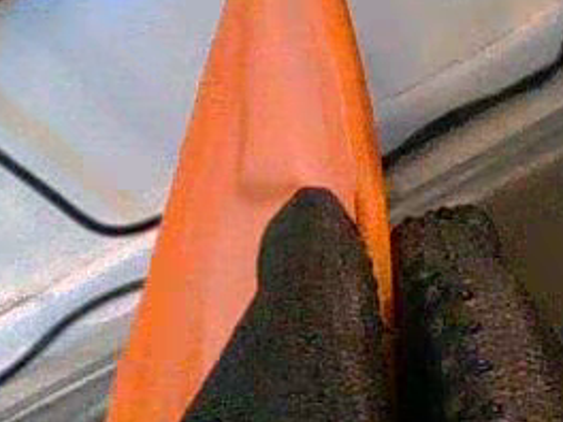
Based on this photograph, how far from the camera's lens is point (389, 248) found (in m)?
0.09

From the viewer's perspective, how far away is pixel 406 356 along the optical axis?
7.7cm

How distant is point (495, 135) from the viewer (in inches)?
18.22

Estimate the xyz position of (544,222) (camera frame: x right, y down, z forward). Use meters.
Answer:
(0.131, 0.006, 0.418)

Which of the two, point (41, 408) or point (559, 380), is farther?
point (41, 408)

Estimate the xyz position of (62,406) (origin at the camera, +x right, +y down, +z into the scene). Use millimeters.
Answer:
(-111, 99, 445)

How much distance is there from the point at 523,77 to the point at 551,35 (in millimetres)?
30

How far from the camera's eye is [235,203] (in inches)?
6.37

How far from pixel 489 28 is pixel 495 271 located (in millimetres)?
443

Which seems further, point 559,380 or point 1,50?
point 1,50

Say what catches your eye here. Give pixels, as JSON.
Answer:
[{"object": "plate", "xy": [227, 316]}]

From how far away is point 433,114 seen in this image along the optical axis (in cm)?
50.0

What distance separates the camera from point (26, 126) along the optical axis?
48.8 cm

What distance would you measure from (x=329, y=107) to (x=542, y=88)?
0.40m

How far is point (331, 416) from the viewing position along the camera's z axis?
6.3 centimetres

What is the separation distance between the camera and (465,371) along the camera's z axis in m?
0.07

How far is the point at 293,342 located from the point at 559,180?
0.37 meters
